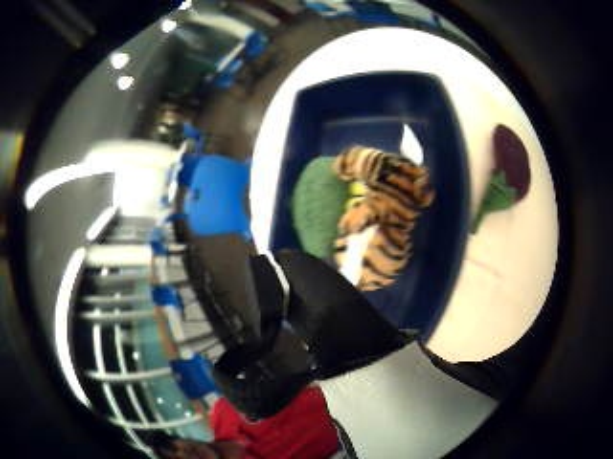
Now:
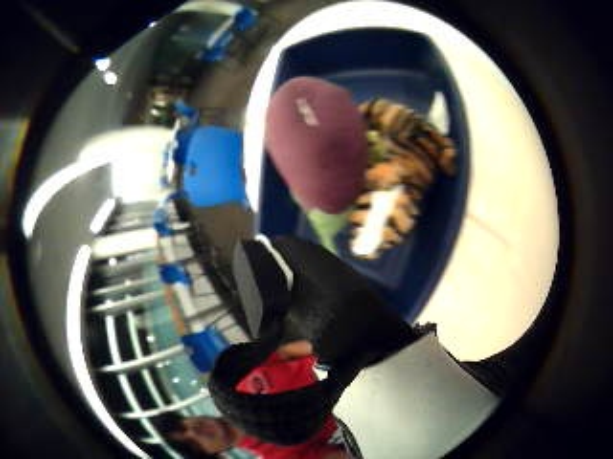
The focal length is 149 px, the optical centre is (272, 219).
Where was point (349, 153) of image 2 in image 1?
moved
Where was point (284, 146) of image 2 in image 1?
moved
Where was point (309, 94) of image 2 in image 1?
moved
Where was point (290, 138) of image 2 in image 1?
moved
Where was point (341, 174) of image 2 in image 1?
moved
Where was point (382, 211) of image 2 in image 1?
moved
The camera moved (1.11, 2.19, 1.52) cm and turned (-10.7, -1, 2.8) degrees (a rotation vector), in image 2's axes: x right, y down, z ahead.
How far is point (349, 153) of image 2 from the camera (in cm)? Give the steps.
Same point in image 1: it moved, so can't triangulate
Estimated depth ≈ 11.4 cm
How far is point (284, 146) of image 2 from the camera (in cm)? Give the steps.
Same point in image 1: it moved, so can't triangulate
Estimated depth ≈ 13.7 cm
